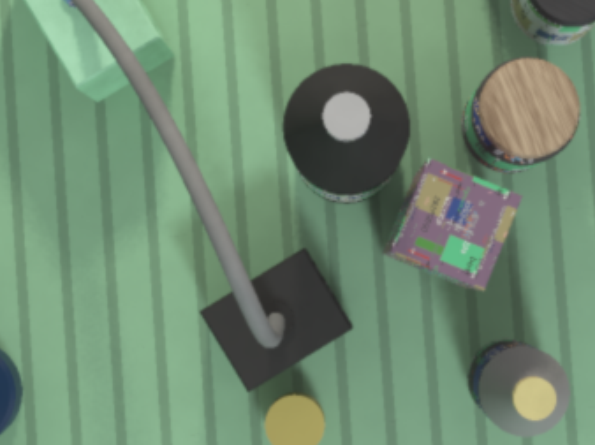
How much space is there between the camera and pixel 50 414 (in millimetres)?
1294

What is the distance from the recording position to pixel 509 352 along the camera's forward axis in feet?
3.769

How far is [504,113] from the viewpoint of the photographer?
44.94 inches

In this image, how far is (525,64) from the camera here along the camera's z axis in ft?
3.747

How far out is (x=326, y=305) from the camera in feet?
3.955

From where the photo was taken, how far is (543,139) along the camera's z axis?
44.89 inches

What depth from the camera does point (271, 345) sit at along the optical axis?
1.090m

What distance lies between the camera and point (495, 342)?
1.267 metres
